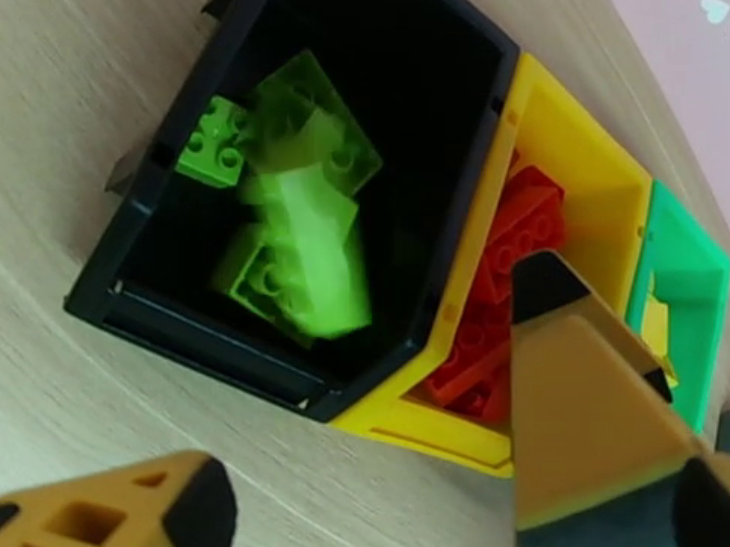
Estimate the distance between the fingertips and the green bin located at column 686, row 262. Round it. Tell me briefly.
36 cm, roughly.
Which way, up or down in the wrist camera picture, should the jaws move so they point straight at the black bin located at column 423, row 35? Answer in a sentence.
Shift up.
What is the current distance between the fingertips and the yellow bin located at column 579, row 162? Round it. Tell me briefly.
Approximately 26 cm.
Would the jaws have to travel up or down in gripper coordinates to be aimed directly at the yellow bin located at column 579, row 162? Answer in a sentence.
It's down.
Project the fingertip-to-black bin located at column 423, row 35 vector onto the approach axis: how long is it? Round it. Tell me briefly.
22 cm along the approach axis.
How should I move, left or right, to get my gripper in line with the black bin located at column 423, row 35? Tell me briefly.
From what I can see, left.
